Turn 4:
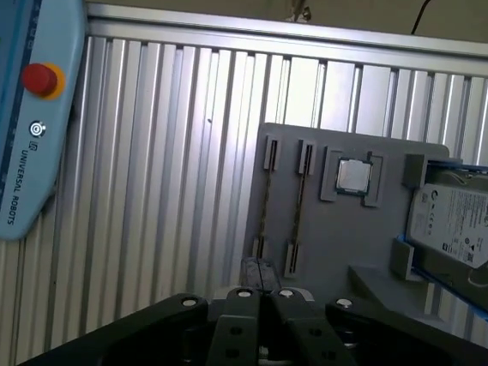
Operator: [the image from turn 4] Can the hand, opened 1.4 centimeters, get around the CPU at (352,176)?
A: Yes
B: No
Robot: B
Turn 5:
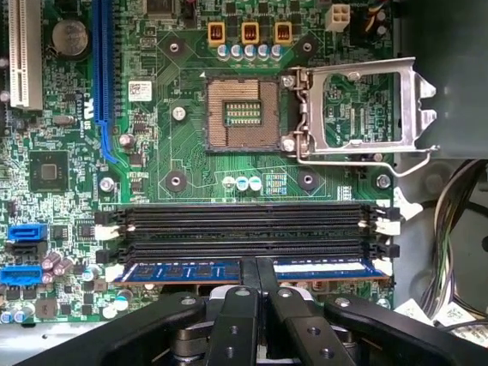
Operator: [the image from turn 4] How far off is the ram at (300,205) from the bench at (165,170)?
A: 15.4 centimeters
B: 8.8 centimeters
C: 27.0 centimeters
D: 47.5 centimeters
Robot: A
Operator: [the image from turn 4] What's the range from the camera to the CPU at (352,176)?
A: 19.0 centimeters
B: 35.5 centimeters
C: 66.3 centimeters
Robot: B
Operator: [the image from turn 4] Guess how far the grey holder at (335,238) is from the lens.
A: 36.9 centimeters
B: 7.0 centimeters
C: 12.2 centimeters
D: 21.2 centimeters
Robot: A
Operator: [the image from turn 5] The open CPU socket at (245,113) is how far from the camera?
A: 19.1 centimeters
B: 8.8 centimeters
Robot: A
